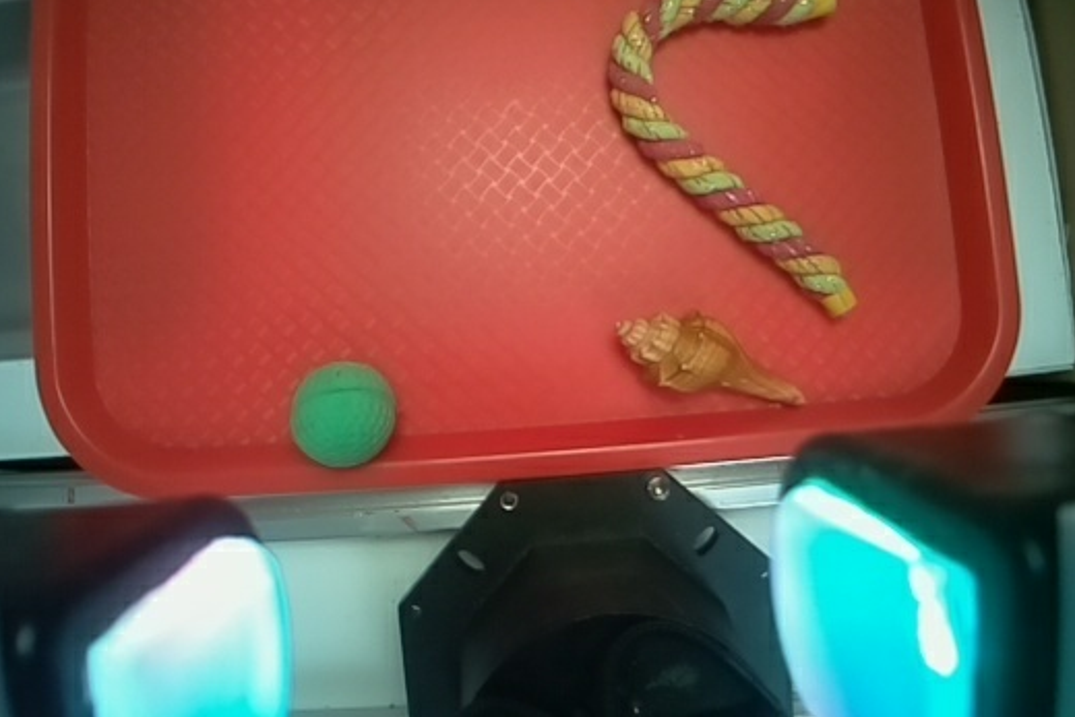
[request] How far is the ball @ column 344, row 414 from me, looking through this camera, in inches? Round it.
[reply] 9 inches.
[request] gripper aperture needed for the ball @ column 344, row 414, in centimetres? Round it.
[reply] 4 centimetres.
